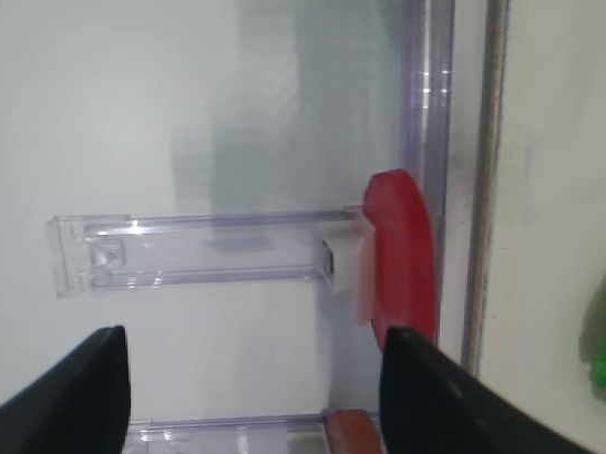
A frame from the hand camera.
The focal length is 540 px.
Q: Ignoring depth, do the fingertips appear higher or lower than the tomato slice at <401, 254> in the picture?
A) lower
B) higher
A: A)
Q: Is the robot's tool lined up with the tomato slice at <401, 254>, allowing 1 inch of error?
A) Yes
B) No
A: B)
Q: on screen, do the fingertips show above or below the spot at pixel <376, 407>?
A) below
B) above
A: B)
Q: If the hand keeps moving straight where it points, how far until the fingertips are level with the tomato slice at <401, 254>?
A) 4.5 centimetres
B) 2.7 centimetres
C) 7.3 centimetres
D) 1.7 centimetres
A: C)
